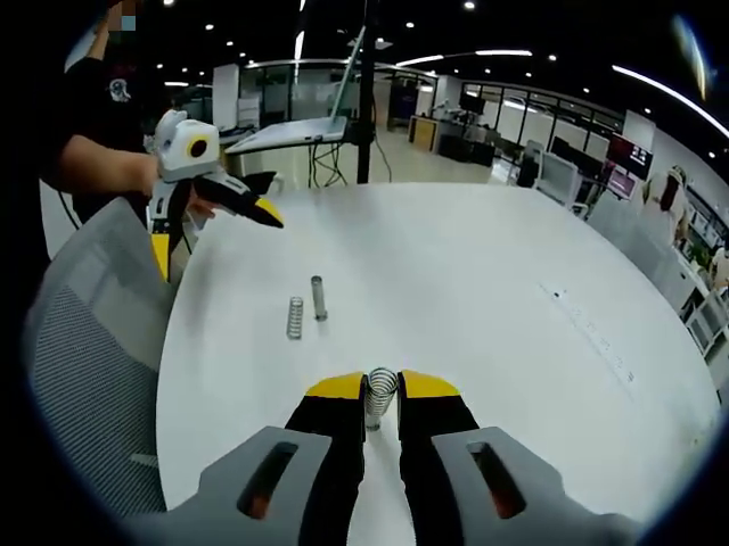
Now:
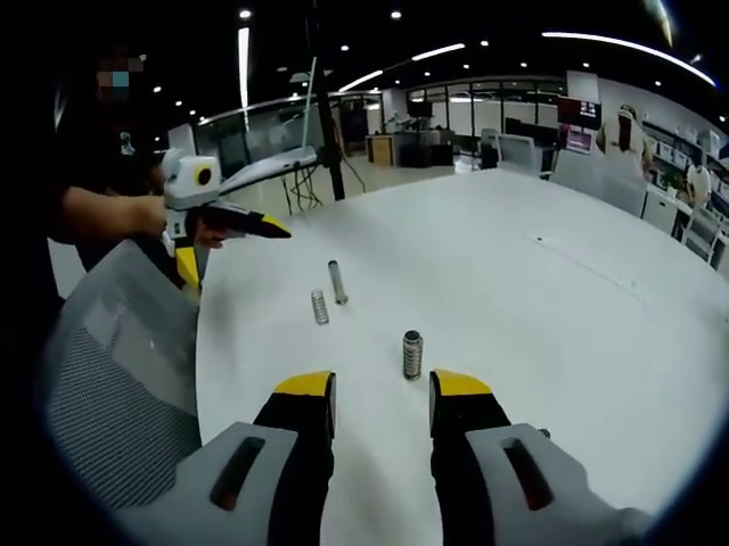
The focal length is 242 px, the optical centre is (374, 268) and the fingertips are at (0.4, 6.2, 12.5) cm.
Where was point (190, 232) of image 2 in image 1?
[173, 210]
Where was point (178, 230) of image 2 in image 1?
[160, 208]
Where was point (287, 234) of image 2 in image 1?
[279, 224]
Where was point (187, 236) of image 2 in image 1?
[167, 217]
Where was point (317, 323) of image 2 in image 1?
[288, 337]
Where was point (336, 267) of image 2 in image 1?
[320, 284]
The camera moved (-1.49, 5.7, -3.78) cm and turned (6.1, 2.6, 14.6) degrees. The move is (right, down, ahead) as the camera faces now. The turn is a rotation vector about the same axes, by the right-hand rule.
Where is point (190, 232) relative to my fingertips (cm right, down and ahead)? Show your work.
Same point in image 1: (173, 210)
Lens distortion: too large to triangulate
Depth ≈ 21.7 cm
Right of the camera ≈ -21.1 cm
Down from the camera ≈ -4.1 cm
From the fingertips = (right, down, depth) − fingertips = (-21.1, -4.1, 21.7) − (0.4, 6.2, 12.5) = (-21.5, -10.3, 9.2) cm
Would closing now pinch that exact spot? no
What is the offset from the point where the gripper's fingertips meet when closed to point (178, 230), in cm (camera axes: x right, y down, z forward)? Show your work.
Same point in image 1: (160, 208)
Lens distortion: too large to triangulate
Depth ≈ 20.5 cm
Right of the camera ≈ -22.2 cm
Down from the camera ≈ -4.3 cm
From the fingertips = (right, down, depth) − fingertips = (-22.2, -4.3, 20.5) − (0.4, 6.2, 12.5) = (-22.6, -10.5, 8.0) cm
Would closing now pinch that exact spot? no
